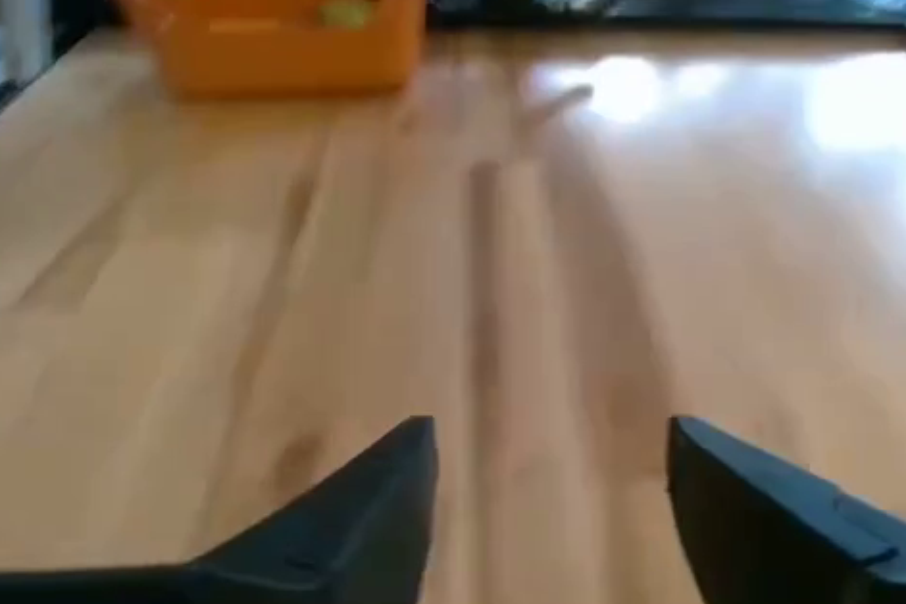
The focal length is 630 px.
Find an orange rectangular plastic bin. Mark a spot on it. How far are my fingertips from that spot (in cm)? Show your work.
Where the fingertips would meet: at (559, 441), depth ≈ 10.9 cm
Orange rectangular plastic bin: at (241, 41), depth ≈ 40.7 cm
Forward = object depth - fingertip depth = 40.7 - 10.9 = 29.8 cm
Right of the fingertips ≈ -17.9 cm
Down from the fingertips ≈ -21.1 cm
Straight-line distance = √(forward² + right² + down²) = √(29.8² + (-17.9)² + (-21.1)²) = 40.7 cm
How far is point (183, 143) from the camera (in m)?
0.394
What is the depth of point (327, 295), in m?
0.299
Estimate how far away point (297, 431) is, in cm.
24.3
